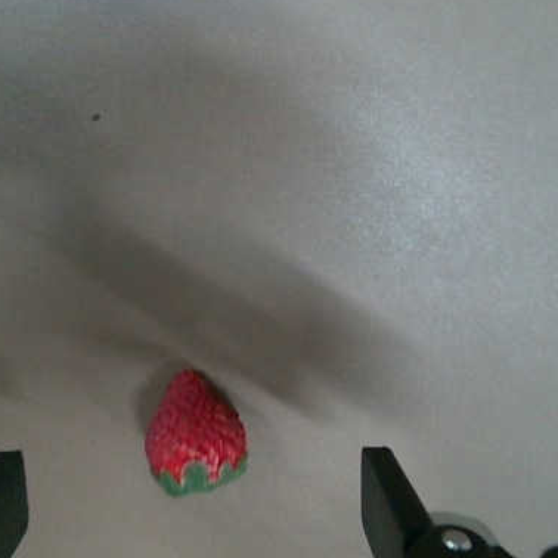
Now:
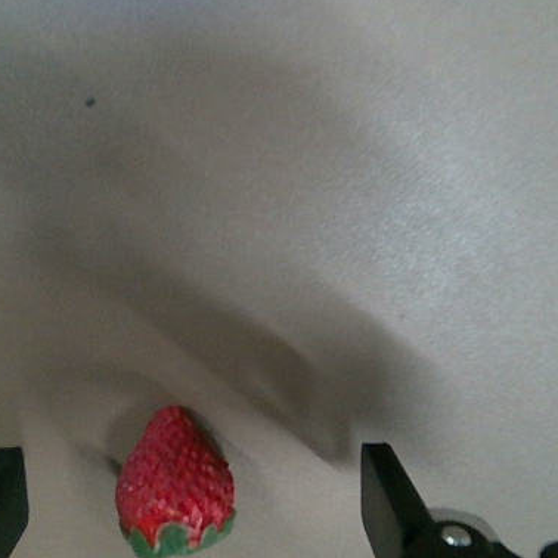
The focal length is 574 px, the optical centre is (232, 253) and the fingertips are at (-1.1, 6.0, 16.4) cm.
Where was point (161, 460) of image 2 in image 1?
[180, 413]
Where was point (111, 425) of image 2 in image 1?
[136, 389]
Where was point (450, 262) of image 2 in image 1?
[413, 226]
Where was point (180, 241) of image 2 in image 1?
[181, 227]
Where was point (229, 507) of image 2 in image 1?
[241, 448]
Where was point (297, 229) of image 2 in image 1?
[279, 209]
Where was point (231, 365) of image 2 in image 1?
[234, 334]
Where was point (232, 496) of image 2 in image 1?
[244, 440]
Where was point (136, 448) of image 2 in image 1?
[159, 405]
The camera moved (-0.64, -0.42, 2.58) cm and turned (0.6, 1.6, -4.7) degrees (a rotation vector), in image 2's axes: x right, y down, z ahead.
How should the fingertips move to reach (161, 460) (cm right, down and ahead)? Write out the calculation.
Match in image 1: (180, 413)
Lens distortion: small
Without the rotation = (180, 413) rotated by (-0.6, -1.6, 4.7) degrees = (150, 415)
Disparity in y = 415 - 460 = -45 px
Pixels from centre = 415 - 253 = 162 px
Depth = (focal length * move down - pixels from centre * move ahead) / disparity = (574 * (-0.42) - 162 * 2.58) / (-45) = (-241.08 - 417.96) / (-45) = -659.04 / (-45) = 14.6 cm
Right of the camera = (x - centre x) * depth / focal length = (161 - 232) * 14.6 / 574 = -1.8 cm
Down from the camera = (y - centre y) * depth / focal length = (460 - 253) * 14.6 / 574 = 5.3 cm
Offset = (right, down, depth) - fingertips = (-1.8, 5.3, 14.6) - (-1.1, 6.0, 16.4) = (-0.7, -0.7, -1.8) cm
Between the fingers? yes
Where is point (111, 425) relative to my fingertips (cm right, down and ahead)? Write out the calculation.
Match in image 1: (136, 389)
Lens distortion: small
Without the rotation = (136, 389) rotated by (-0.6, -1.6, 4.7) degrees = (108, 387)
Disparity in y = 387 - 425 = -38 px
Pixels from centre = 387 - 253 = 134 px
Depth = (focal length * move down - pixels from centre * move ahead) / disparity = (574 * (-0.42) - 134 * 2.58) / (-38) = (-241.08 - 345.72) / (-38) = -586.8 / (-38) = 15.4 cm
Right of the camera = (x - centre x) * depth / focal length = (111 - 232) * 15.4 / 574 = -3.2 cm
Down from the camera = (y - centre y) * depth / focal length = (425 - 253) * 15.4 / 574 = 4.6 cm
Offset = (right, down, depth) - fingertips = (-3.2, 4.6, 15.4) - (-1.1, 6.0, 16.4) = (-2.1, -1.4, -1.0) cm
Between the fingers? maybe
